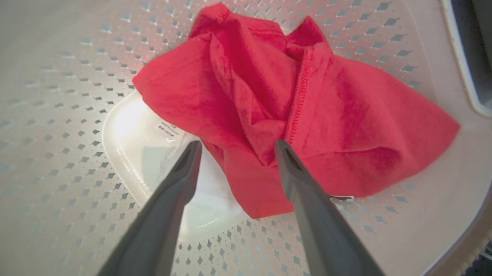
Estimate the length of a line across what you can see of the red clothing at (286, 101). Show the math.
True size ~ 19.7 cm
Opposite edges: (199, 13), (376, 192)
Size in the image = sqrt((376 - 199)**2 + (192 - 13)**2) = 252 px
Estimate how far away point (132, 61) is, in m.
0.162
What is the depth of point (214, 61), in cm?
13.9
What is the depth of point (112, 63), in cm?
14.9
